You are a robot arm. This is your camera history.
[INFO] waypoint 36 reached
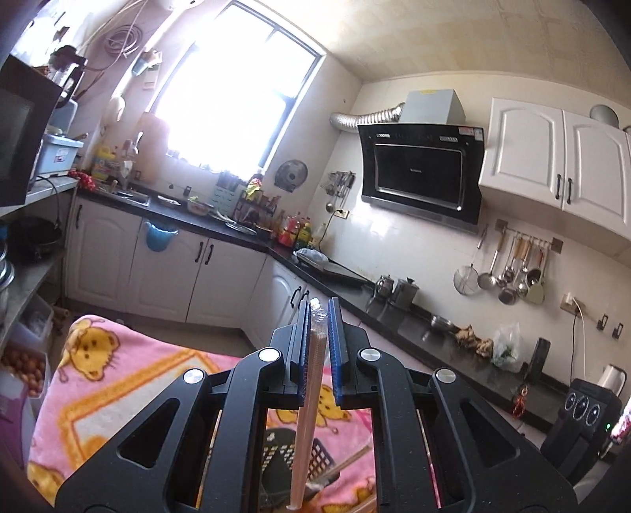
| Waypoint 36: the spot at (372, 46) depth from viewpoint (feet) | 5.1 |
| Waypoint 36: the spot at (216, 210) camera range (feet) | 5.5 |
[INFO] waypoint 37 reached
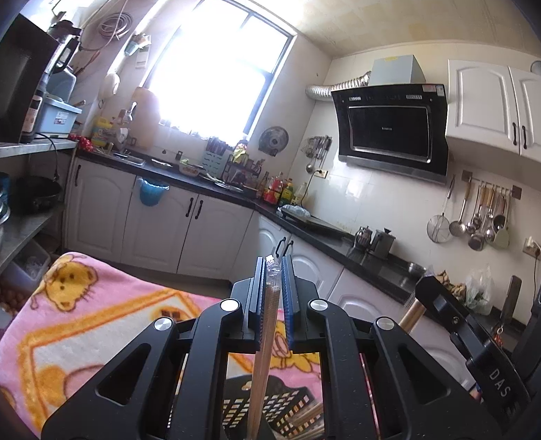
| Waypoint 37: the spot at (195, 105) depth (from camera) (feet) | 5.3 |
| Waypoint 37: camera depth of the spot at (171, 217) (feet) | 4.0 |
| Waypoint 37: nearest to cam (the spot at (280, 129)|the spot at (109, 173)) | spot at (109, 173) |
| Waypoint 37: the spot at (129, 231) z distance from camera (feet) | 3.6 |
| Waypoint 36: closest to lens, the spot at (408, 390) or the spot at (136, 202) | spot at (408, 390) |
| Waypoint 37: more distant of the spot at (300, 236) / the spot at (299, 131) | spot at (299, 131) |
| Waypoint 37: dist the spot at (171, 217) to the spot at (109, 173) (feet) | 1.5 |
